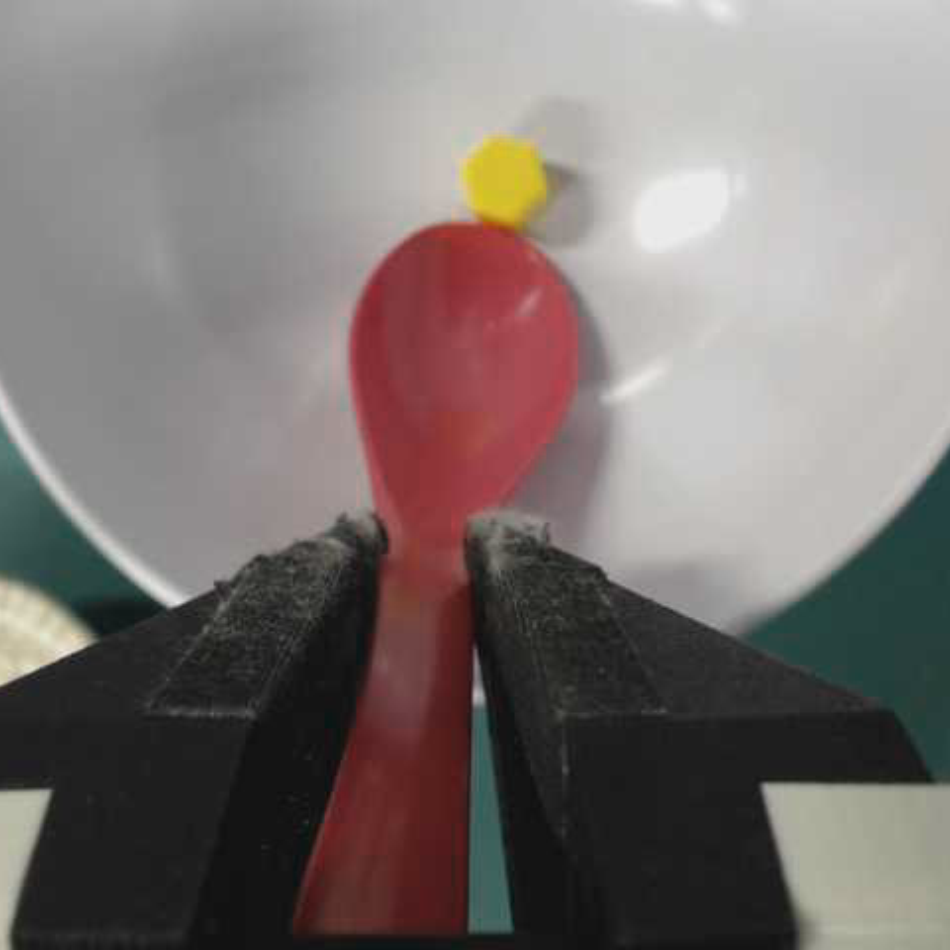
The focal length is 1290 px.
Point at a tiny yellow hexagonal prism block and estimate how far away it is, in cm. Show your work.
Position in the image: (505, 183)
Opposite edges: (460, 170), (548, 192)
Span in pixels = sqrt((548 - 460)^2 + (192 - 170)^2) = 91 px
Actual span: about 1.5 cm
Depth = focal length * actual span / span in pixels = 1290 * 1.5 / 91 = 21.3 cm
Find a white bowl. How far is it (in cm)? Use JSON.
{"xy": [173, 295], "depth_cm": 21.2}
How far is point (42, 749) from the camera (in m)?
0.083
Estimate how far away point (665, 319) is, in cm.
21.5
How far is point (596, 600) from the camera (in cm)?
11.3
